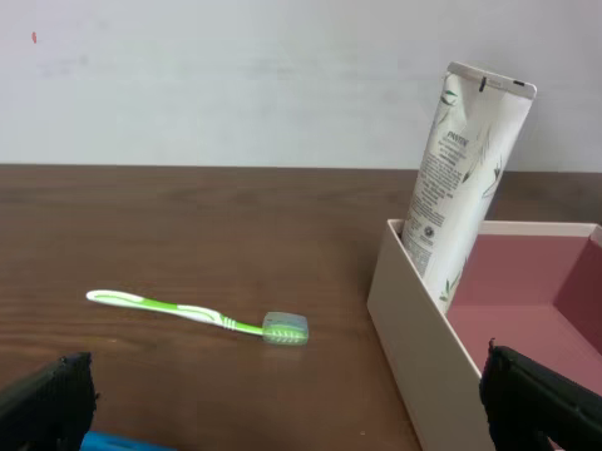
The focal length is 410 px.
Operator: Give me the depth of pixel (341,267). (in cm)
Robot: 42.2 centimeters.
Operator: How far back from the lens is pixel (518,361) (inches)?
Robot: 3.3 inches.
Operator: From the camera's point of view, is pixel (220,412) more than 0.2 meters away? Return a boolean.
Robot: True
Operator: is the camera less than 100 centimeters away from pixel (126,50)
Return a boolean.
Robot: True
